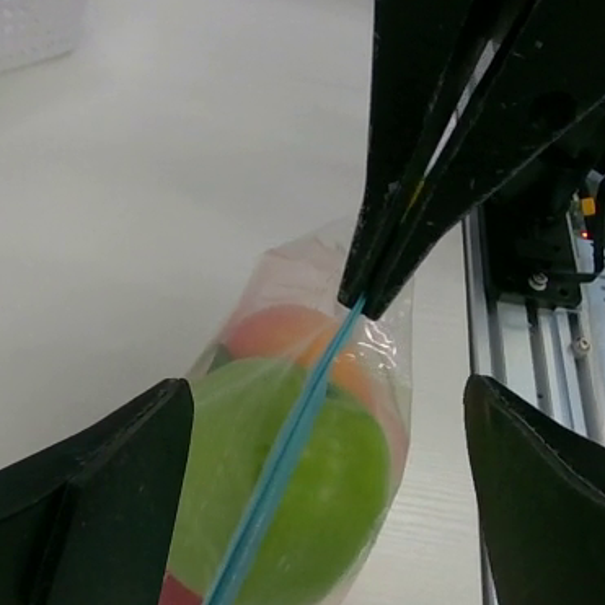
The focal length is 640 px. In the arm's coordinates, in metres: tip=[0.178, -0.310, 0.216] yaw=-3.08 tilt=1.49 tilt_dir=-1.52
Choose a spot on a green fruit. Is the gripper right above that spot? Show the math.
Green fruit: at (336, 498)
Going straight down, the gripper lands at: (305, 452)
Gap right in the picture ≈ 0.010 m
Gap up in the picture ≈ -0.010 m
Picture right, in the arm's axes = (cos(yaw), sin(yaw)) = (cos(-3.08), sin(-3.08)) = (-0.998, -0.062)
Picture up, in the arm's axes = (-sin(yaw), cos(yaw)) = (0.062, -0.998)
Move = gap right × picture right + gap up × picture up = 0.010 × (-0.998, -0.062) + (-0.010) × (0.062, -0.998) = (-0.011, 0.009) m
Goal = tip + move = (0.178, -0.310) + (-0.011, 0.009) = (0.167, -0.301) m
Distance to move = √((-0.011)² + 0.009²) = 0.014 m
Lined up (within 0.02 m)? 0.014 < 0.02, so yes
